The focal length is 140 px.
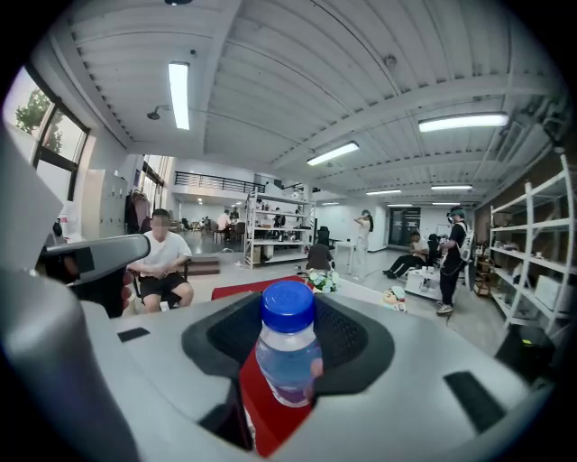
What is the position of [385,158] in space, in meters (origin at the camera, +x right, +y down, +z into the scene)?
(2.295, -1.661, 2.659)

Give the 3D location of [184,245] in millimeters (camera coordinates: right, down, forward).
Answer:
(-1113, 194, 1218)

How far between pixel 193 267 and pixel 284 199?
2791 mm

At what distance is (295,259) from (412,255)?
3263mm

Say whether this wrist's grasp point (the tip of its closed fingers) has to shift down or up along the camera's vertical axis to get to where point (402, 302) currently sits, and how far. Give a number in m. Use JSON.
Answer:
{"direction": "down", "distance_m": 0.168}

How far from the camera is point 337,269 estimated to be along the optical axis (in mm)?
3527

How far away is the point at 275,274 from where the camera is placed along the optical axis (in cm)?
295.6

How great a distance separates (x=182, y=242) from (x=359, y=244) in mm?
3116

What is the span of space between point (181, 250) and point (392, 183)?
5.899 m

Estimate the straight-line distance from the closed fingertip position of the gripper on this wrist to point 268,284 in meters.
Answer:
0.790

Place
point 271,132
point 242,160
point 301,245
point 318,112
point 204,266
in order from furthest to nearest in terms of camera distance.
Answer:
point 301,245, point 242,160, point 204,266, point 271,132, point 318,112

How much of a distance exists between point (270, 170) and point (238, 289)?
3719 mm

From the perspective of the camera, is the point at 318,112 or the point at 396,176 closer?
the point at 318,112

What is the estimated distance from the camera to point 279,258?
12.033 feet

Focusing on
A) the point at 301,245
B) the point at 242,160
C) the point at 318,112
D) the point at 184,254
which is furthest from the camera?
the point at 301,245

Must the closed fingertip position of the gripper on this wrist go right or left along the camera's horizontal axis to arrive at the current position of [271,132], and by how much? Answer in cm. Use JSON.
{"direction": "left", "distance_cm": 32.9}

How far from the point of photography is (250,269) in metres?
3.106

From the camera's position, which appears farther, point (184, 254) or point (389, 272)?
point (389, 272)

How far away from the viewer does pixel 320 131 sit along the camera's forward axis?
213.1 cm

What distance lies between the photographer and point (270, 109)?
1667 millimetres

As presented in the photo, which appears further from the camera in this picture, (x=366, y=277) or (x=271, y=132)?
(x=366, y=277)

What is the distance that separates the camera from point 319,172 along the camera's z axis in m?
4.257

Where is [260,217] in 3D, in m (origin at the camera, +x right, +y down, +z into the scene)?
(-0.798, -0.283, 3.590)

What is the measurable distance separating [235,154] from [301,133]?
187.2 centimetres

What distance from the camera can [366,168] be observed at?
131.07 inches

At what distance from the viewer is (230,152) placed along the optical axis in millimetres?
3066

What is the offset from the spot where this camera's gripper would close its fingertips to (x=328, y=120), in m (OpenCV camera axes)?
(0.633, -1.782, 1.709)
